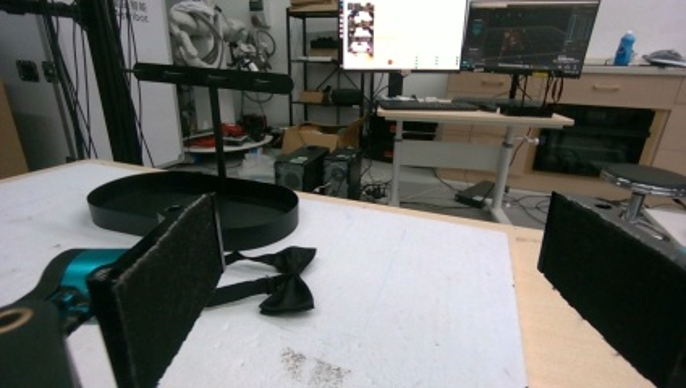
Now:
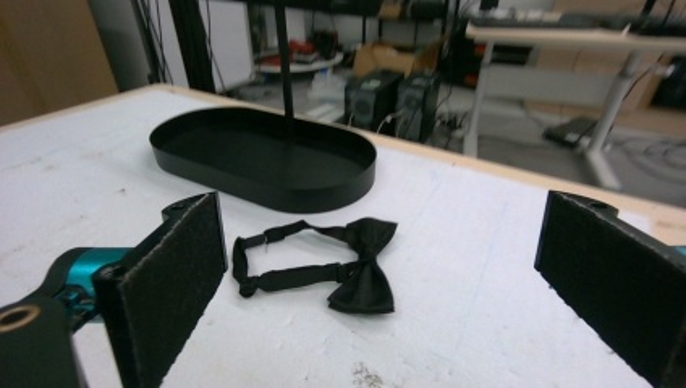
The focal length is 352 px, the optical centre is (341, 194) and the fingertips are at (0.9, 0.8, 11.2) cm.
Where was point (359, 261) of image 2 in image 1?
[285, 275]
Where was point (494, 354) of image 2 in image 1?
[392, 329]
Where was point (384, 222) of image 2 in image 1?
[306, 248]
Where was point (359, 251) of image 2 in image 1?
[285, 270]
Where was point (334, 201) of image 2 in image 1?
[263, 238]
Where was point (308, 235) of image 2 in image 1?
[241, 265]
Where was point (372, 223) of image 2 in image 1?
[296, 250]
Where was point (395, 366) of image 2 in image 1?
[316, 346]
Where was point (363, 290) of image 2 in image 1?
[288, 296]
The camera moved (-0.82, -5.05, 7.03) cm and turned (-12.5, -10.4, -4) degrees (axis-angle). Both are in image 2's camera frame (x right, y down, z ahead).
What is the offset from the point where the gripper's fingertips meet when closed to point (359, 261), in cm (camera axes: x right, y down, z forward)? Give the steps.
Same point in image 1: (285, 275)
Lens distortion: small
With the camera's turn undone = (285, 275) rotated by (12.5, 10.4, 4) degrees = (347, 194)
Parallax in y = 194 - 261 = -67 px
Pixels from centre = 194 - 194 = 0 px
Depth = (focal length * move down - pixels from centre * move ahead) / parallax = (352 * (-5.05) - 0 * 7.03) / (-67) = (-1777.6 - 0) / (-67) = -1777.6 / (-67) = 26.5 cm
Right of the camera = (x - centre x) * depth / focal length = (359 - 341) * 26.5 / 352 = 1.4 cm
Down from the camera = (y - centre y) * depth / focal length = (261 - 194) * 26.5 / 352 = 5.0 cm
From the fingertips = (right, down, depth) - fingertips = (1.4, 5.0, 26.5) - (0.9, 0.8, 11.2) = (0.5, 4.2, 15.3) cm
Is that point where the fingertips would close? no
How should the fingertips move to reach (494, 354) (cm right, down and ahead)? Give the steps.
Same point in image 1: (392, 329)
Lens distortion: small
With the camera's turn undone = (392, 329) rotated by (12.5, 10.4, 4) degrees = (448, 255)
Parallax in y = 255 - 354 = -99 px
Pixels from centre = 255 - 194 = 61 px
Depth = (focal length * move down - pixels from centre * move ahead) / parallax = (352 * (-5.05) - 61 * 7.03) / (-99) = (-1777.6 - 428.83) / (-99) = -2206.43 / (-99) = 22.3 cm
Right of the camera = (x - centre x) * depth / focal length = (494 - 341) * 22.3 / 352 = 9.7 cm
Down from the camera = (y - centre y) * depth / focal length = (354 - 194) * 22.3 / 352 = 10.1 cm
From the fingertips = (right, down, depth) - fingertips = (9.7, 10.1, 22.3) - (0.9, 0.8, 11.2) = (8.8, 9.3, 11.1) cm
Is that point where the fingertips would close? no
